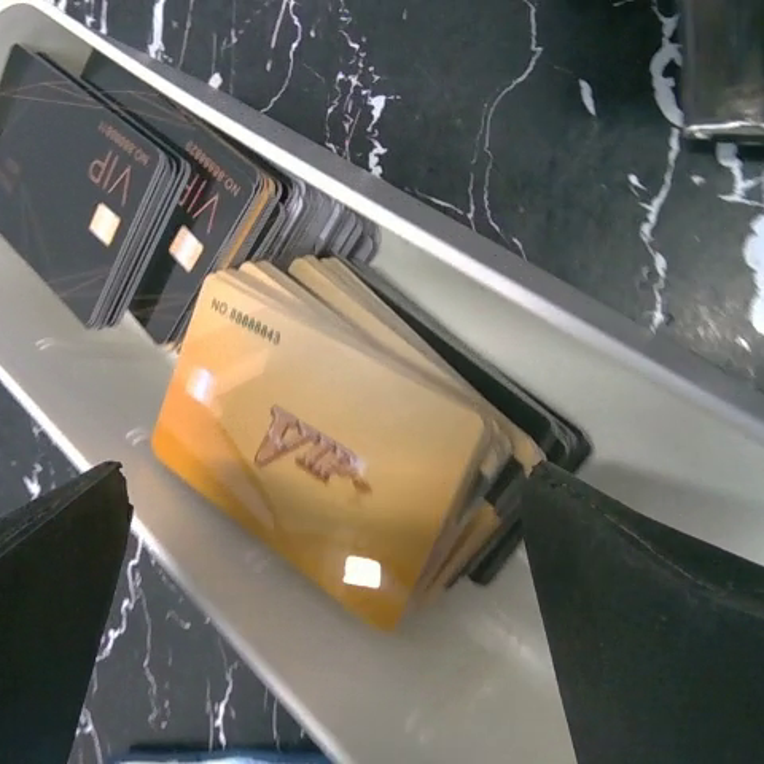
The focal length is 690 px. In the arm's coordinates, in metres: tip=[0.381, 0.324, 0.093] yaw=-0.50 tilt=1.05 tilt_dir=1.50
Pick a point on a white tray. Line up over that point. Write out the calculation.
White tray: pixel (432, 693)
Where the gripper would land: (331, 466)
Gap right in the image ~ 0.015 m
Gap up in the image ~ -0.056 m
Image right, in the arm's axes = (cos(yaw), sin(yaw)) = (cos(-0.50), sin(-0.50)) = (0.878, -0.479)
Image up, in the arm's axes = (-sin(yaw), cos(yaw)) = (0.479, 0.878)
Move = gap right * image right + gap up * image up = 0.015 * (0.878, -0.479) + (-0.056) * (0.479, 0.878) = (-0.014, -0.056) m
New position = tip + move = (0.381, 0.324) + (-0.014, -0.056) = (0.367, 0.268) m
Length of the move = sqrt((-0.014)**2 + (-0.056)**2) = 0.058 m
Lined up already (within 0.02 m)? 0.058 >= 0.02, so no
